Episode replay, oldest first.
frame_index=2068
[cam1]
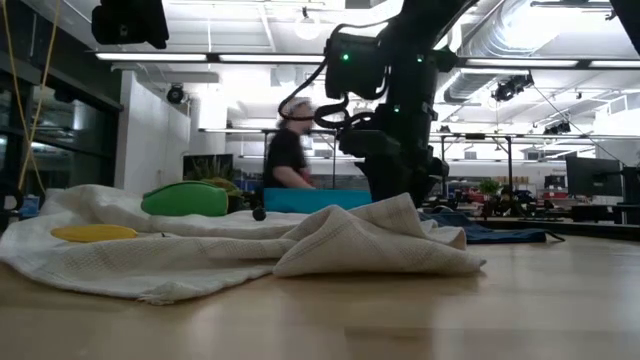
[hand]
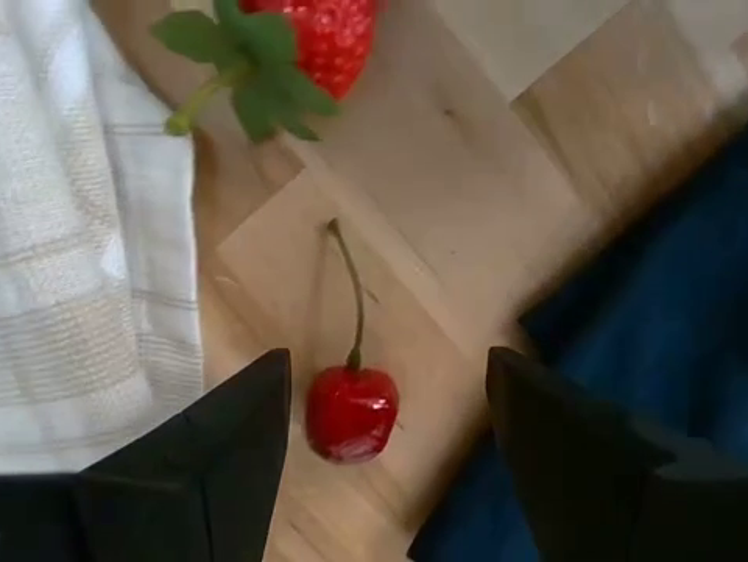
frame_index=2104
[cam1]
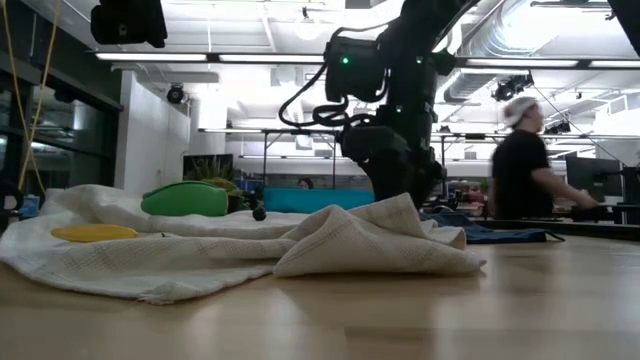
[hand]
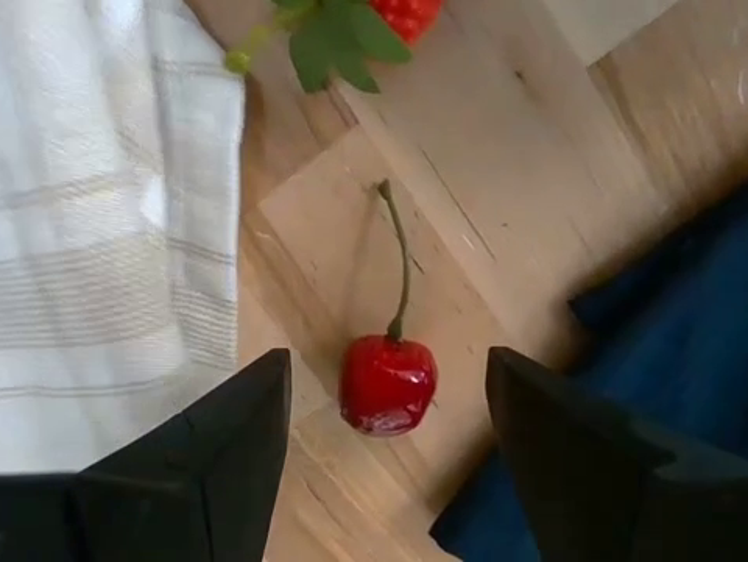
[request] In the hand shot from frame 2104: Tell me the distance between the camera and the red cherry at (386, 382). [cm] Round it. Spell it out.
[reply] Eleven centimetres.
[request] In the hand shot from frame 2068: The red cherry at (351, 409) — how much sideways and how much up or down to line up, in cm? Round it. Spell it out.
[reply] Left by one centimetre; down by one centimetre.
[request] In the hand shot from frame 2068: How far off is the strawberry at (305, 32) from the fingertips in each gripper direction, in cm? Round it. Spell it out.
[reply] Left by two centimetres; up by seven centimetres; back by zero centimetres.
